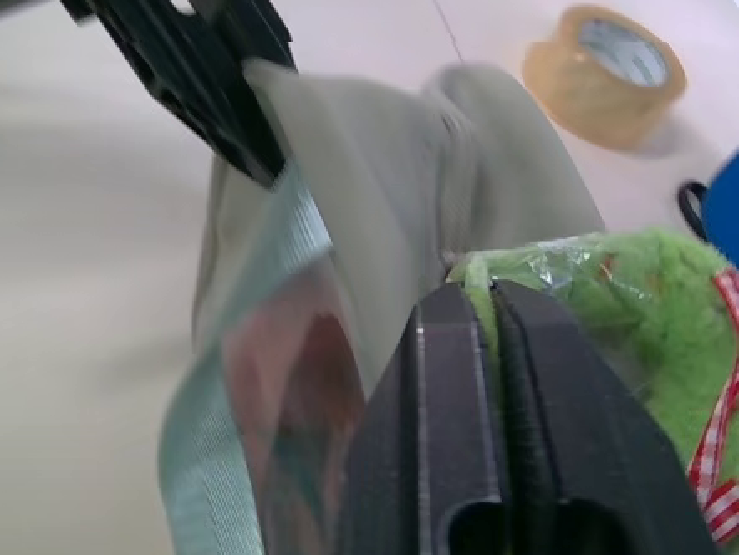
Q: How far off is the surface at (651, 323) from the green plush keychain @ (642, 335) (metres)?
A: ~0.002 metres
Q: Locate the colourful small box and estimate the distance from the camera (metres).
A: No colourful small box in view, so I can't say.
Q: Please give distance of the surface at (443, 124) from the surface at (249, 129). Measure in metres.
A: ~0.049 metres
